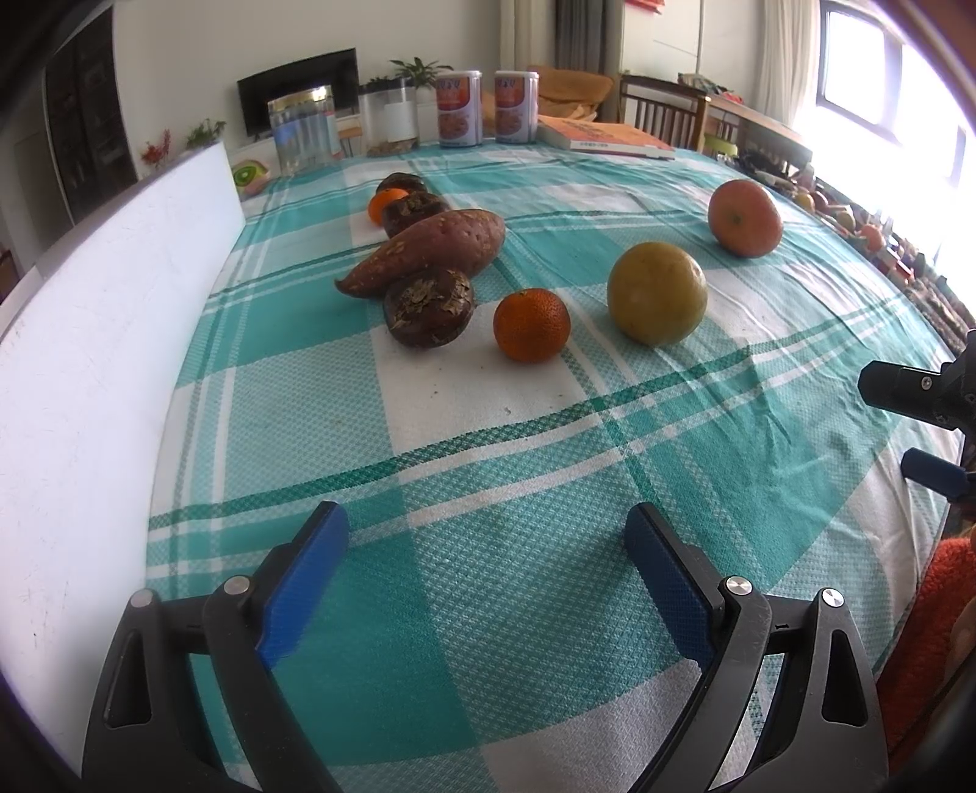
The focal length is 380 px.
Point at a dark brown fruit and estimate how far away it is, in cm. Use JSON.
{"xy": [429, 308], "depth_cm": 15.3}
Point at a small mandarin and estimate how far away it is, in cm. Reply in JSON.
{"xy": [531, 326], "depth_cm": 14.5}
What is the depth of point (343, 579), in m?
0.10
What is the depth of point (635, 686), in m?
0.08
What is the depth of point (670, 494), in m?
0.12
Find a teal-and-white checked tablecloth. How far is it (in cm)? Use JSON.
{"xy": [519, 610], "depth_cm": 9.7}
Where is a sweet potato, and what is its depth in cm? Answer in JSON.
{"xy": [426, 249], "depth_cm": 17.5}
